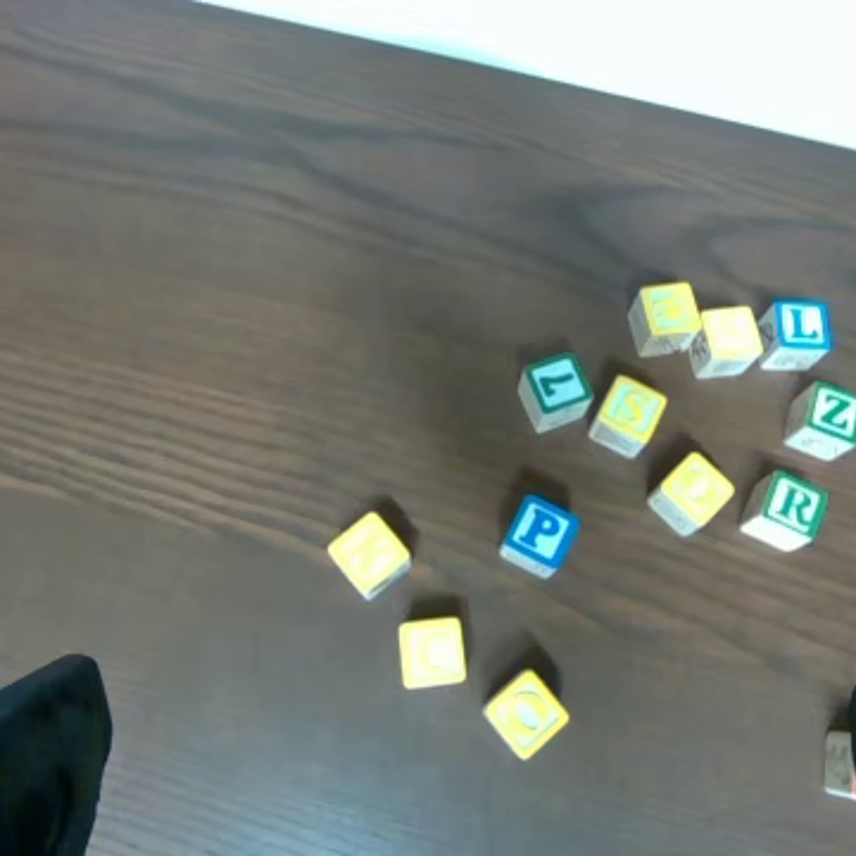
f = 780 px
Input: If you average the pixel positions of the pale block near <662, 317> and the yellow block near <433, 666>, is the result to the right or left of the yellow block near <433, 666>?
[A] right [B] left
Output: [A] right
Input: If the arm adds an item to the right end of the row formed by the yellow block near <433, 666> and the pale block near <662, 317>, which one does it go next to, the yellow block near <433, 666> or the pale block near <662, 317>?
[A] the pale block [B] the yellow block
Output: [A] the pale block
Input: Scanning upward from the bottom edge of the image, which of the yellow block near <433, 666> or the pale block near <662, 317> do you hit first?
[A] the pale block [B] the yellow block
Output: [B] the yellow block
